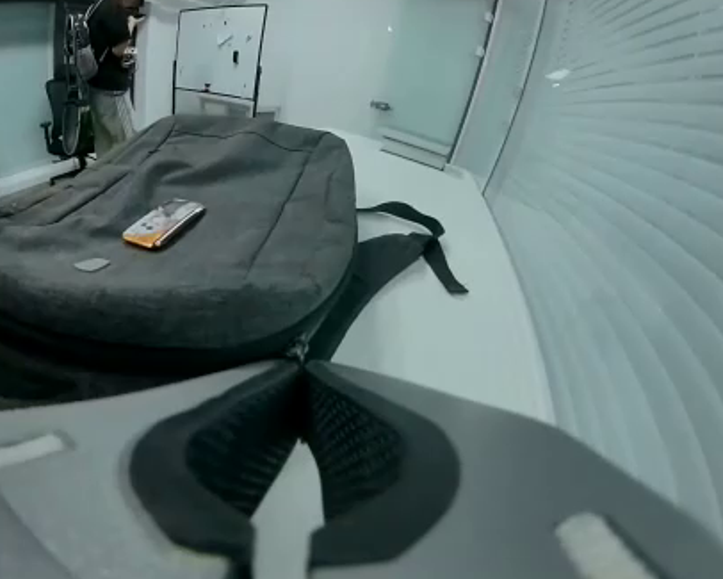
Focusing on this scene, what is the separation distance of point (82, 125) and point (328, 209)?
7.422ft

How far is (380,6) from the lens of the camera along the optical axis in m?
1.791

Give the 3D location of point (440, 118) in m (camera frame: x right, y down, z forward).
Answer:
(0.858, -1.638, 2.339)

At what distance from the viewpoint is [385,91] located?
2.301m

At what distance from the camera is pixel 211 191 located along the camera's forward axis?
236mm

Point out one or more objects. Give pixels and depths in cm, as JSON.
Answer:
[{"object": "person", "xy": [113, 41], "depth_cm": 69.8}]

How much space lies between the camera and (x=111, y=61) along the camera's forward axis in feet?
2.587

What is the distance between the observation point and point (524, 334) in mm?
298

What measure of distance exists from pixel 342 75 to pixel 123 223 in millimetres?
3034

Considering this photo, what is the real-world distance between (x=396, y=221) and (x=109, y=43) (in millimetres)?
1952

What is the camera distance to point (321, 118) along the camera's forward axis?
259.4 centimetres

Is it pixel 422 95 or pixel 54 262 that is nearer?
pixel 54 262

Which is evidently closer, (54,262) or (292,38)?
(54,262)

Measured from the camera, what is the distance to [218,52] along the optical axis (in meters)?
1.734

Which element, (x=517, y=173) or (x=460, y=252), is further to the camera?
(x=517, y=173)

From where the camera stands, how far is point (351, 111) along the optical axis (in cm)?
248.3

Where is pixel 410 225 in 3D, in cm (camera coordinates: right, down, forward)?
(7.9, -9.9, 42.1)

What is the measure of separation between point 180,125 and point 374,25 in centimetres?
289.1
